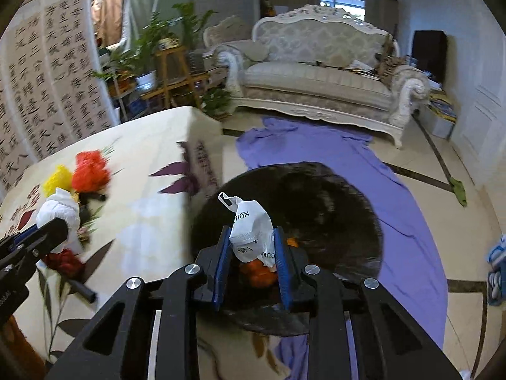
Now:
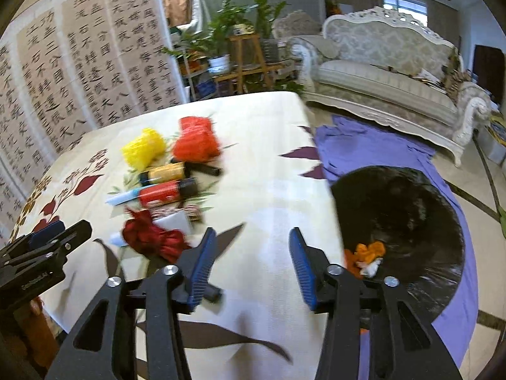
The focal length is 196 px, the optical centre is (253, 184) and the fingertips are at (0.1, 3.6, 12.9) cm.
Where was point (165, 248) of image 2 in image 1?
[62, 264]
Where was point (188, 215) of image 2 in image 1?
[78, 237]
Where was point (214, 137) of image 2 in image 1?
[104, 166]
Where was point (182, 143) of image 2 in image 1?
[76, 177]
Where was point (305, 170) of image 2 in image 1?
[165, 186]
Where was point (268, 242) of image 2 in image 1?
[127, 254]
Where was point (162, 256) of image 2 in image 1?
[61, 270]
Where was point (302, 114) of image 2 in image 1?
[186, 129]
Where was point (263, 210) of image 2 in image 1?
[127, 227]
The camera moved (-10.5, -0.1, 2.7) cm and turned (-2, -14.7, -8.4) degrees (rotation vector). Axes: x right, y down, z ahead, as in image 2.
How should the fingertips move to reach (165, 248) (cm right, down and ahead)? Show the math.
In image 1: (62, 264)
Lens distortion: too large to triangulate
Depth ≈ 14.7 cm
Right of the camera ≈ -7.5 cm
Down from the camera ≈ 5.4 cm
Offset = (right, down, depth) - fingertips = (-7.5, 5.4, 14.7) - (0.1, 3.6, 12.9) = (-7.6, 1.8, 1.8) cm
Is that point where the fingertips would close? no
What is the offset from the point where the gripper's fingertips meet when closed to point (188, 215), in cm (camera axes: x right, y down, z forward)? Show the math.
In image 1: (78, 237)
Lens distortion: too large to triangulate
Depth ≈ 18.1 cm
Right of the camera ≈ -6.3 cm
Down from the camera ≈ 3.0 cm
Offset = (right, down, depth) - fingertips = (-6.3, 3.0, 18.1) - (0.1, 3.6, 12.9) = (-6.4, -0.6, 5.2) cm
Is that point where the fingertips would close? no
